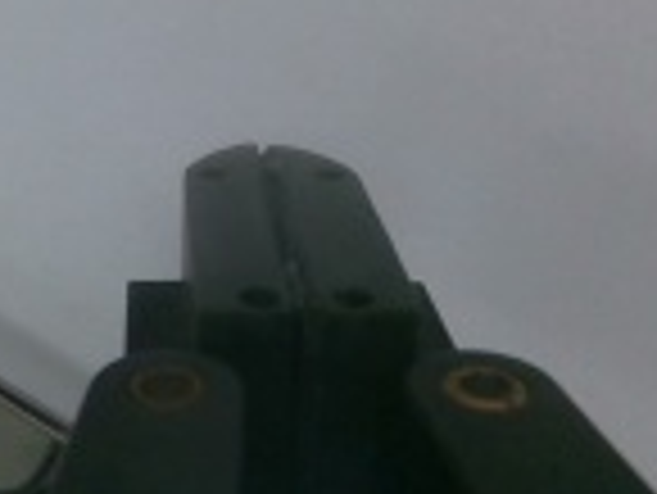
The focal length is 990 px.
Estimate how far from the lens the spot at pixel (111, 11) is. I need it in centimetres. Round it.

About 16cm

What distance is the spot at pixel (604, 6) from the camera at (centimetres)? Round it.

About 15cm

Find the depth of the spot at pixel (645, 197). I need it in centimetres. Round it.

About 15cm

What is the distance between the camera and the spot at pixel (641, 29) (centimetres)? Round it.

About 15cm

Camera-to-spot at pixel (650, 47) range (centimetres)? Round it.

About 15cm

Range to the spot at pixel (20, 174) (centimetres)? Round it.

About 15cm

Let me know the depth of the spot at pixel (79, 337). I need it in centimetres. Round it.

About 15cm

